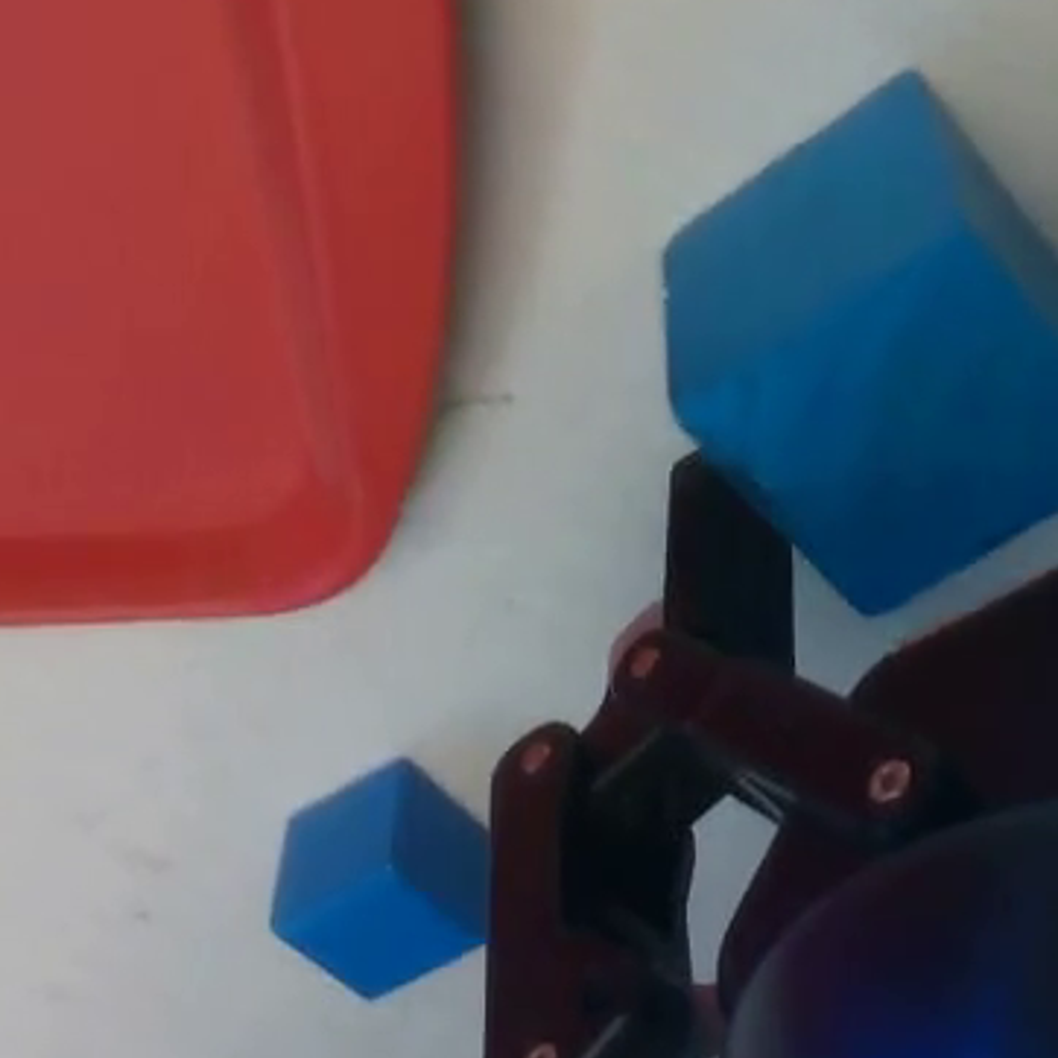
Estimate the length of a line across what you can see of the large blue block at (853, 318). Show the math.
Real span ≈ 6.7 cm
Opposite edges: (754, 177), (1007, 539)
Span in pixels = √((1007 − 754)² + (539 − 177)²) = 442 px
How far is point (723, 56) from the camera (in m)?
0.262
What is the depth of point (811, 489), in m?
0.252
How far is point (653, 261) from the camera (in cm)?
28.2
